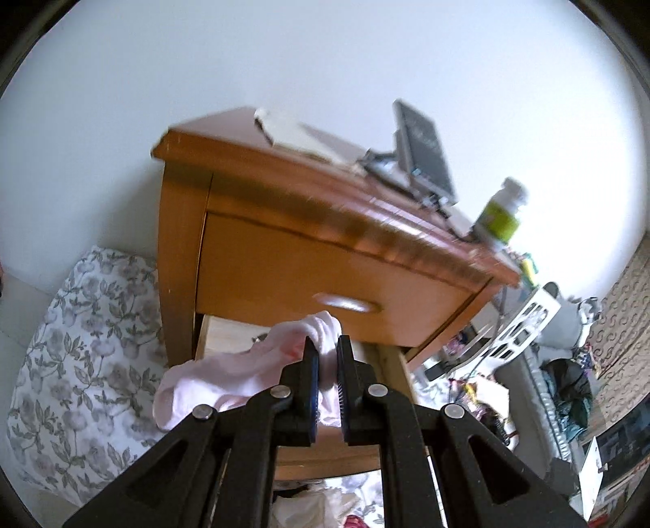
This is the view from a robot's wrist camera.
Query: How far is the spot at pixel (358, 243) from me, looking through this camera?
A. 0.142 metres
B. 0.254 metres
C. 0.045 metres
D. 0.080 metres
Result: B
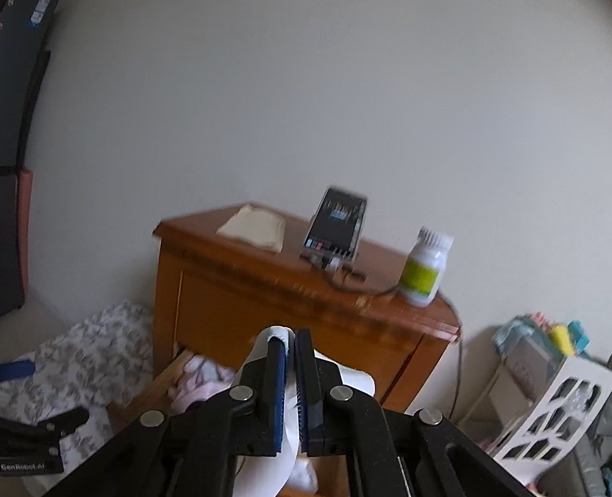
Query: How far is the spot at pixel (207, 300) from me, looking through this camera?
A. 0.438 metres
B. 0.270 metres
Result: A
